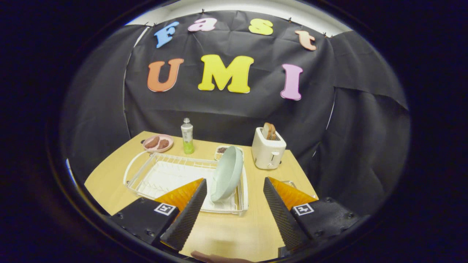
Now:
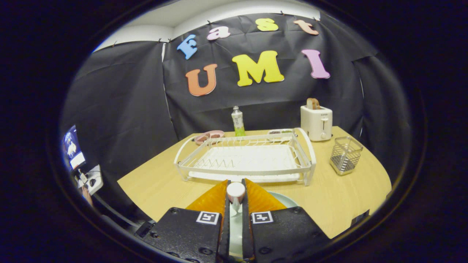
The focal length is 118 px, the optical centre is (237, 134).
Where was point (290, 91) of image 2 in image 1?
[251, 107]
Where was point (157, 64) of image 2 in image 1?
[128, 49]
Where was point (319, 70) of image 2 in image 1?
[292, 90]
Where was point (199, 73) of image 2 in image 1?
[162, 66]
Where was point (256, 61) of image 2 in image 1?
[226, 65]
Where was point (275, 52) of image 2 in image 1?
[251, 60]
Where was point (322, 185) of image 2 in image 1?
[253, 220]
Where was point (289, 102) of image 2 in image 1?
[246, 118]
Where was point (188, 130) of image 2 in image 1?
[140, 126]
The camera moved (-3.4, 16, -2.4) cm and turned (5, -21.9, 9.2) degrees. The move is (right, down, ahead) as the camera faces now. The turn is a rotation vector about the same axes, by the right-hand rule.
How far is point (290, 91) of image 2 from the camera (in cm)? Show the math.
Match in image 1: (251, 107)
Lens distortion: too large to triangulate
Estimated depth: about 72.5 cm
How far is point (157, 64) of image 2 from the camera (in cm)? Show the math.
Match in image 1: (128, 49)
Lens distortion: too large to triangulate
Estimated depth: about 75.0 cm
